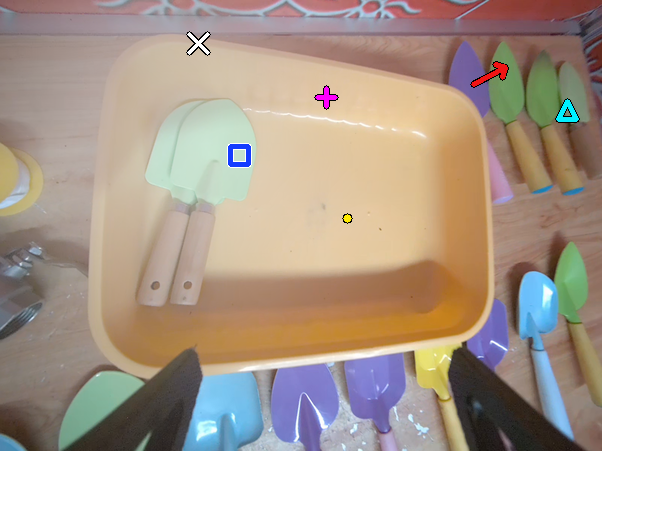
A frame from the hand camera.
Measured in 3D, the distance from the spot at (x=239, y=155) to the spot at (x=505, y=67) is 42 cm.
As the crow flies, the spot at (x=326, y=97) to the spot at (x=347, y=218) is 13 cm.
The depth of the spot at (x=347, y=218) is 30 cm.
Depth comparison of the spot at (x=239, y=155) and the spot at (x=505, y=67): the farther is the spot at (x=505, y=67).
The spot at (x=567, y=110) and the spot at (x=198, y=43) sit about 54 cm from each other.
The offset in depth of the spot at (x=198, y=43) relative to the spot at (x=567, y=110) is -16 cm.
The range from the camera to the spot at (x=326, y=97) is 27 cm.
